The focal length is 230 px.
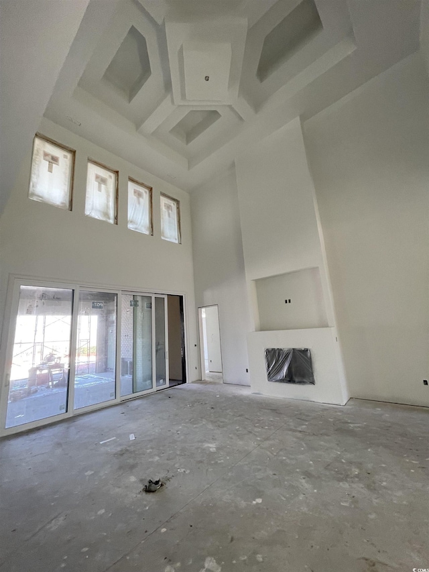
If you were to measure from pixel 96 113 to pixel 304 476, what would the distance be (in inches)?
271

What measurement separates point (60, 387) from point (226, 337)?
12.4 feet

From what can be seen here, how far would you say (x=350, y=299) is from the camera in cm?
454

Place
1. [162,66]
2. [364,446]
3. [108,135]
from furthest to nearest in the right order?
[108,135], [162,66], [364,446]

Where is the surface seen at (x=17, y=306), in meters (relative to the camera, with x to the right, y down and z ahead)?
(-3.29, 0.35, 3.86)

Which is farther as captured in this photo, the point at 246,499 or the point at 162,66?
the point at 162,66

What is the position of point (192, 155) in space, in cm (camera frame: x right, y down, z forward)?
(-65, -377, 668)

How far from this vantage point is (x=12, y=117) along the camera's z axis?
1.95 m

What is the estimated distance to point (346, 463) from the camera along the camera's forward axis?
2.24m

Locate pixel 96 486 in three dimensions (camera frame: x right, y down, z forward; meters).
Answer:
(-1.09, 1.84, 2.12)

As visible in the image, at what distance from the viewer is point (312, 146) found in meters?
5.34

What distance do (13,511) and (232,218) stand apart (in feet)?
21.2

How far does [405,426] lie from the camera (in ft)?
9.87

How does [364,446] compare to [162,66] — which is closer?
[364,446]

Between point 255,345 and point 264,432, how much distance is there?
217 cm

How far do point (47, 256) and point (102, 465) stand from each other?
11.8 feet

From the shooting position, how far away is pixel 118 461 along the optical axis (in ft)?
8.34

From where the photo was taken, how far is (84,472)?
2367 mm

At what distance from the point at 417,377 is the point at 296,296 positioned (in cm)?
238

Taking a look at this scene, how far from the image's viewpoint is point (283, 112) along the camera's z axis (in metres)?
5.14

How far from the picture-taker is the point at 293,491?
1.90 m

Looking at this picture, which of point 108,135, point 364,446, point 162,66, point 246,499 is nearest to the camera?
point 246,499

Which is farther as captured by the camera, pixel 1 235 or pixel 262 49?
pixel 262 49
